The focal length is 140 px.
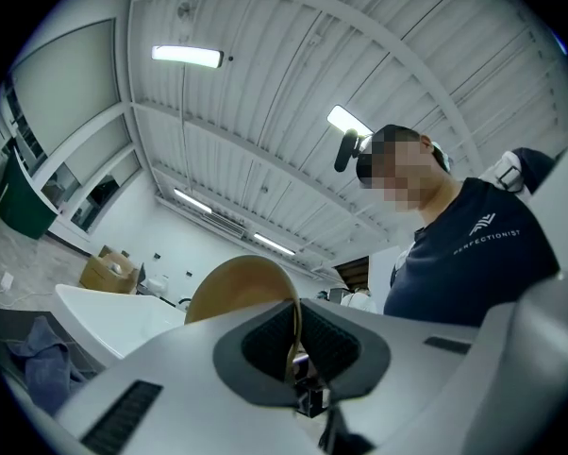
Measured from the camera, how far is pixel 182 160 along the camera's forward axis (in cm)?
269.9

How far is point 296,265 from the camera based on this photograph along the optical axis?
16.023 ft

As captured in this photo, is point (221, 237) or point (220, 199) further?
point (221, 237)

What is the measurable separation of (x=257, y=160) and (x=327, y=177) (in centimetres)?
110.9

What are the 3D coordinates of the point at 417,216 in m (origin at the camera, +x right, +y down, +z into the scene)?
(2.361, -0.207, 1.940)

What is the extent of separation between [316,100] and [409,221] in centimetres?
248.5

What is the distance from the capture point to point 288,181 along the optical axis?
2419 mm

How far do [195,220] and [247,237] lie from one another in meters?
1.753

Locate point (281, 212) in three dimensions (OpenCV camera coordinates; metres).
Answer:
(-0.054, -0.332, 3.208)

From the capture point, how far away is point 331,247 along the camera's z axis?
12.321 feet

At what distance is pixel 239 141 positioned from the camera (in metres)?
1.915

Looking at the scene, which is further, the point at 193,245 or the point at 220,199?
the point at 193,245

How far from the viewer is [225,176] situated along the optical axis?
2.781 metres

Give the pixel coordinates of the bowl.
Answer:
(238, 288)

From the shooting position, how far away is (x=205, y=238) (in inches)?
168.48

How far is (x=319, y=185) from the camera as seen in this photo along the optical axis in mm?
2188

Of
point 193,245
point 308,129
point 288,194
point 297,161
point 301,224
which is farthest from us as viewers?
point 193,245

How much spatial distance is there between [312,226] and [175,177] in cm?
364.3
